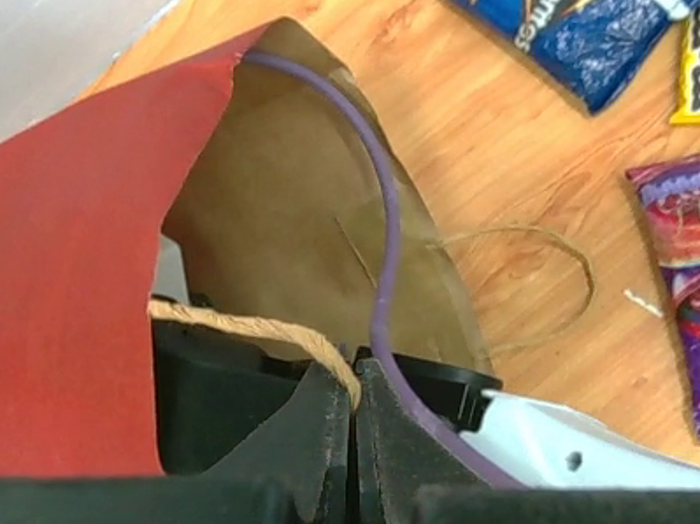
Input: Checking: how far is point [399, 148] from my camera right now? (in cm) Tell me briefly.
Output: The camera is separated from point [399, 148] by 47.6cm.
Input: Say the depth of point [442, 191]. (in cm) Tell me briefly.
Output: The camera is separated from point [442, 191] by 46.1cm.
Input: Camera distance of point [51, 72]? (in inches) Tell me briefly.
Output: The estimated depth of point [51, 72] from the camera is 21.1in.
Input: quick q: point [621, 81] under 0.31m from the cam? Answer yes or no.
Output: no
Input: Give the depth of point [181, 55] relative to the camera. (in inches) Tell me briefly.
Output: Point [181, 55] has a depth from the camera of 21.4in.
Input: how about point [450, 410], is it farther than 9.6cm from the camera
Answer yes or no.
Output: yes
